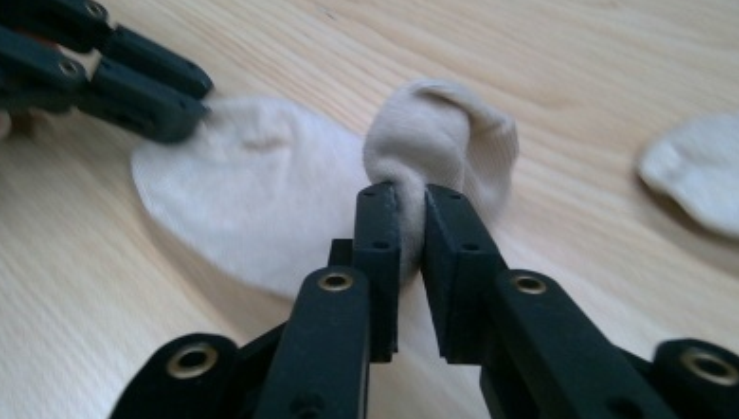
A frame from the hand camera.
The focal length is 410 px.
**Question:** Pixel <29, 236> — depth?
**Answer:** about 15.2 cm

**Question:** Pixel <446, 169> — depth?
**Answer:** about 10.1 cm

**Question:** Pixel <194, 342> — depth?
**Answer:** about 6.1 cm

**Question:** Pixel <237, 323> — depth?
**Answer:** about 13.5 cm

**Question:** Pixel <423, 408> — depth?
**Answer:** about 12.1 cm

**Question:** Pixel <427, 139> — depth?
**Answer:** about 9.9 cm

